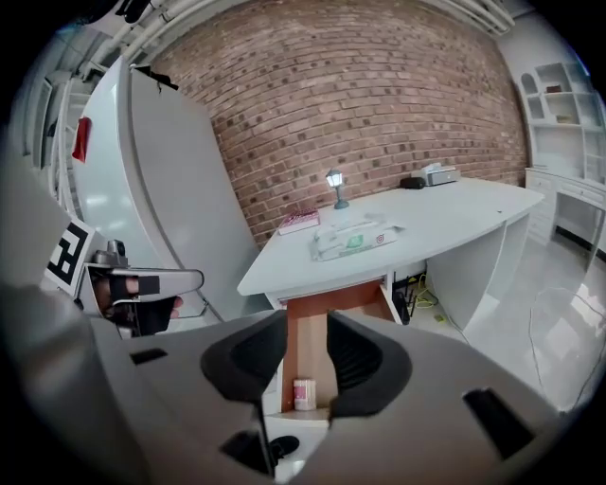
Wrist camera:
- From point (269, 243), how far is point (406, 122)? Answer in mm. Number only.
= 979
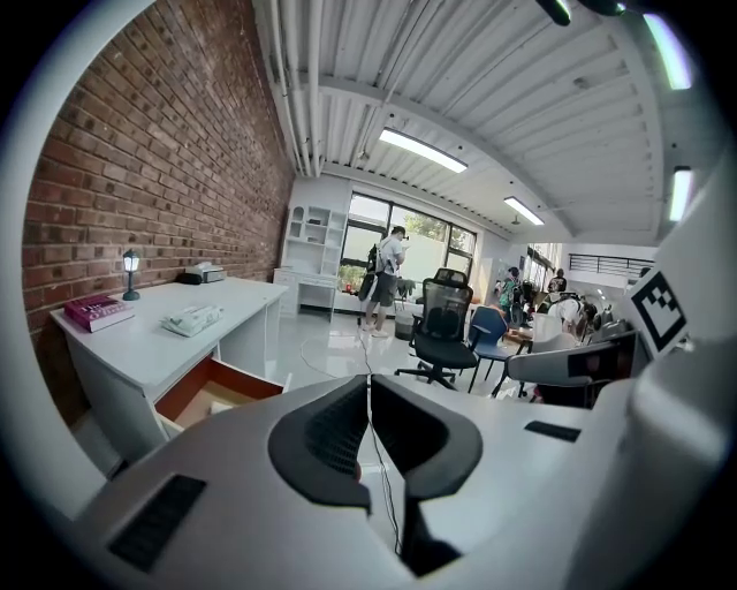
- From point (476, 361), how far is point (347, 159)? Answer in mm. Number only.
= 3466
